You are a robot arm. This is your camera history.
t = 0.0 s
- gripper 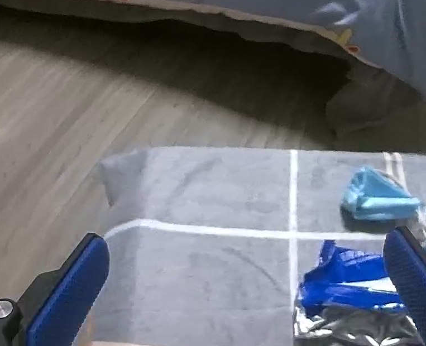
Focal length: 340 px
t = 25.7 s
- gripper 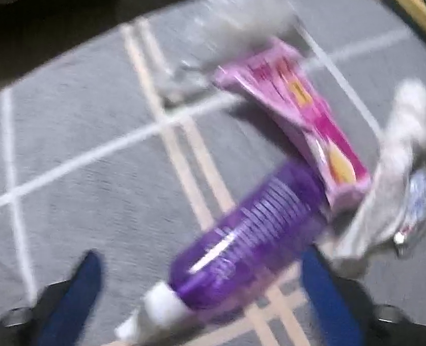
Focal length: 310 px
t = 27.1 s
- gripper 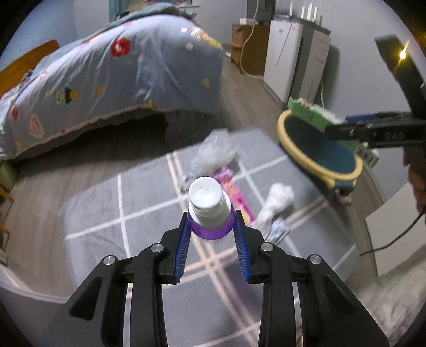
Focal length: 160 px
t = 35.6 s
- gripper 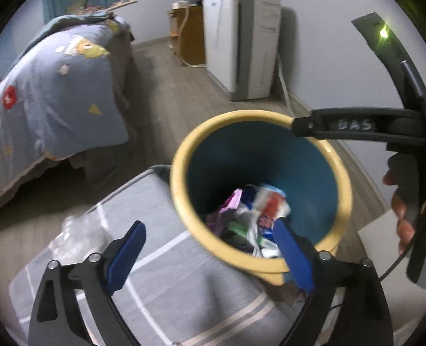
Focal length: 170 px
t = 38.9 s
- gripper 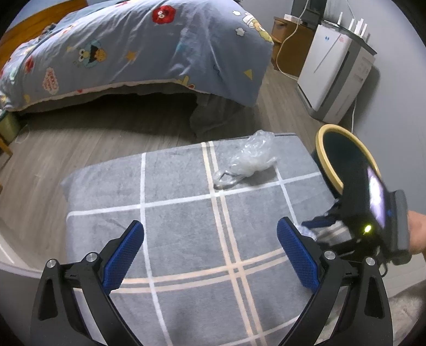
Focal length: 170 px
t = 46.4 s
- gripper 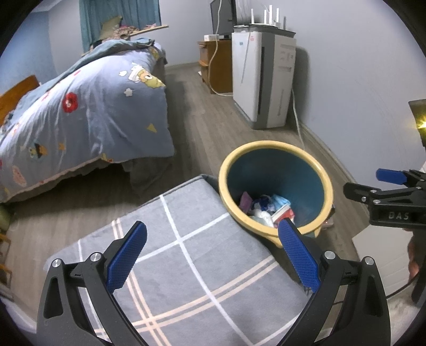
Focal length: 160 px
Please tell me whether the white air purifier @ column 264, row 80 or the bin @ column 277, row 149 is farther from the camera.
The white air purifier

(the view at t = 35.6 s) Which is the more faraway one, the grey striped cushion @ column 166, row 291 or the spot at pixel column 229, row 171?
The spot at pixel column 229, row 171

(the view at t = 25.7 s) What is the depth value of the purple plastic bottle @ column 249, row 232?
About 5.6 inches

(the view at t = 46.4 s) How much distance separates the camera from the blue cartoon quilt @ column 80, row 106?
About 14.6 inches

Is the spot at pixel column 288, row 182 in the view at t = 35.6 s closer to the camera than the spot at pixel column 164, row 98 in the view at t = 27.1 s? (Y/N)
Y

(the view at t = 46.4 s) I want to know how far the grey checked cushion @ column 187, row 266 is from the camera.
About 10.0 inches

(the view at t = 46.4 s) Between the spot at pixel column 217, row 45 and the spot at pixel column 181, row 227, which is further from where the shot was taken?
The spot at pixel column 217, row 45

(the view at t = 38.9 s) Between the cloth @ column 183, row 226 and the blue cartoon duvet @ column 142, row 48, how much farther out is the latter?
About 6.1 inches

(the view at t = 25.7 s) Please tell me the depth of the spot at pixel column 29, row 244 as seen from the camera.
About 6.7 inches

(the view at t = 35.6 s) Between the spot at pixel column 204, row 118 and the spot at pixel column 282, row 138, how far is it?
About 18.1 inches

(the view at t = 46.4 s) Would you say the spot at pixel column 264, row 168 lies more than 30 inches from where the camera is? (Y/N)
N

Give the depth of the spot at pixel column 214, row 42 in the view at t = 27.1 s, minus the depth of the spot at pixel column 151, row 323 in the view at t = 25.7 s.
10.5 inches

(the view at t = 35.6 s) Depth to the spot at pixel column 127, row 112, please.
About 30.0 inches

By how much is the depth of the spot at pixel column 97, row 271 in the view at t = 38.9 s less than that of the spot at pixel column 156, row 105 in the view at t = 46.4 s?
15.0 inches

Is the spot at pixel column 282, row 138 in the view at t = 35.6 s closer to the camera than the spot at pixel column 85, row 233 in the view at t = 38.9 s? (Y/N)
N

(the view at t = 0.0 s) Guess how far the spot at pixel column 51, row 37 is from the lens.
About 36.7 inches

